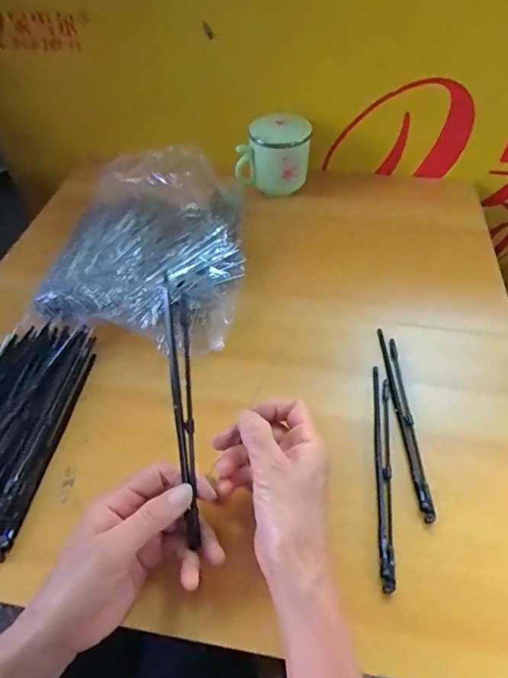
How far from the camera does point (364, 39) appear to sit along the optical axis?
1.961 feet

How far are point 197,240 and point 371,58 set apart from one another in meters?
0.400

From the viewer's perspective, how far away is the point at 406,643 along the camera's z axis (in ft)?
0.939

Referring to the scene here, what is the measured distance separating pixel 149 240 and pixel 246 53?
1.990 feet

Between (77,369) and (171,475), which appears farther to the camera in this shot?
(77,369)

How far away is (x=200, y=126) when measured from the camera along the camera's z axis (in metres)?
0.982

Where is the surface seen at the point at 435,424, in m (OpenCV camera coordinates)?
(0.160, 0.075, 0.384)

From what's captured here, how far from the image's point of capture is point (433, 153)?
1.991 feet

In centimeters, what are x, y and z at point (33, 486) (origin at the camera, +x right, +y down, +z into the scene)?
(-17.7, 11.9, 34.9)

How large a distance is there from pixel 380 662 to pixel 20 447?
31.1 centimetres

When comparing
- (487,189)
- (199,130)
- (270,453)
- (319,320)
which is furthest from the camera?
(199,130)

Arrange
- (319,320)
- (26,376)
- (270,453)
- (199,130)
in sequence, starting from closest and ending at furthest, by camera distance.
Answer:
(270,453) < (26,376) < (319,320) < (199,130)

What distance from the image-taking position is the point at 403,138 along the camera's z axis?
0.599 m

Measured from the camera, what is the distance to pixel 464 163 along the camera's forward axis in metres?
0.610

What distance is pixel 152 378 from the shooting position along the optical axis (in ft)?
1.331

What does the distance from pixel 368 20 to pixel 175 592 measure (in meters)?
0.693

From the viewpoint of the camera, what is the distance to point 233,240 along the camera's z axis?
0.507 metres

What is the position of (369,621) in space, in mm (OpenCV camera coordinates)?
(78, 190, 292)

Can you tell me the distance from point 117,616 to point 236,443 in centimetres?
13.5

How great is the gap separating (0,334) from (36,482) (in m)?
0.176

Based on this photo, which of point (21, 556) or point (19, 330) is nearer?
point (21, 556)

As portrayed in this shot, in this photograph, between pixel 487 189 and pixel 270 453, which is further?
pixel 487 189

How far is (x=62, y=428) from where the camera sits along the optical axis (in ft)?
1.258
